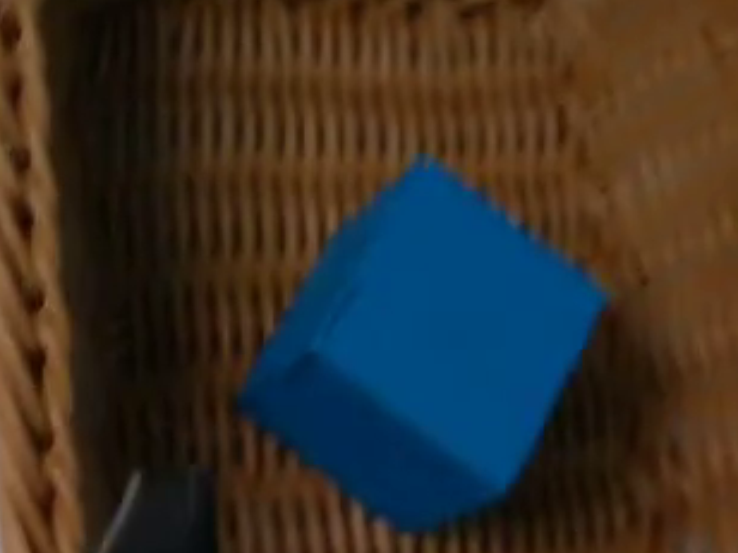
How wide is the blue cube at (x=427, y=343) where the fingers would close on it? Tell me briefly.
Around 63 mm across.
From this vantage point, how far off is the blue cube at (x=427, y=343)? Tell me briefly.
It's about 299 mm away.
